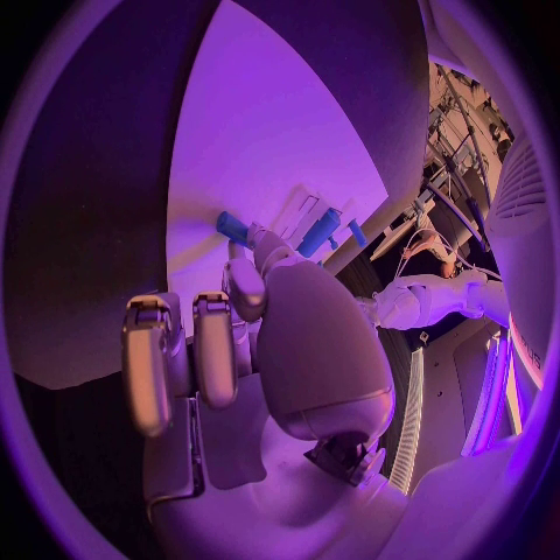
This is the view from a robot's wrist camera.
- What's the distance from my viewpoint to pixel (188,123)? Reply in plain English.
- Its depth is about 57 millimeters.
- What's the z-distance of pixel (196,256) from the camera? Reply in plain English.
- Maybe 137 millimeters.
- Which has the lower depth value, pixel (142,246) or pixel (186,306)? Reply in plain English.
- Pixel (142,246).
- Determine the distance from pixel (188,123) to pixel (371,264). Reply in plain English.
- Around 2645 millimeters, point to point.
